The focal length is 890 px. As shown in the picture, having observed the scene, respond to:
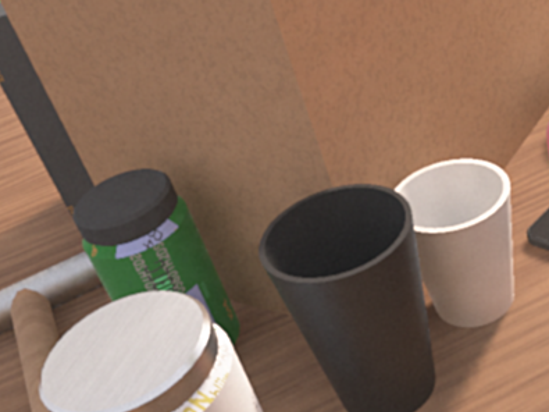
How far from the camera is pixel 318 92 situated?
444 mm

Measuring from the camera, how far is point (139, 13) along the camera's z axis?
1.540ft

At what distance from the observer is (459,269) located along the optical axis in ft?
1.54

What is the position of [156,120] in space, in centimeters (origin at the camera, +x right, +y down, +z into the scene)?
(-6.5, -4.8, 51.8)

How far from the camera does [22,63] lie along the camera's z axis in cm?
66.7

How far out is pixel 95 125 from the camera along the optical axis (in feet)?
1.83

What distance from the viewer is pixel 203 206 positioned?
0.54 meters

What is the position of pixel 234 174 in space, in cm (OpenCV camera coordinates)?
(-2.2, -1.7, 50.7)

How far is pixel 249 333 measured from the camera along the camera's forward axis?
1.840 ft

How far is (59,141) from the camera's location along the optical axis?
702mm

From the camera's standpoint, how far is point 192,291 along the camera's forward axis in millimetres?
514
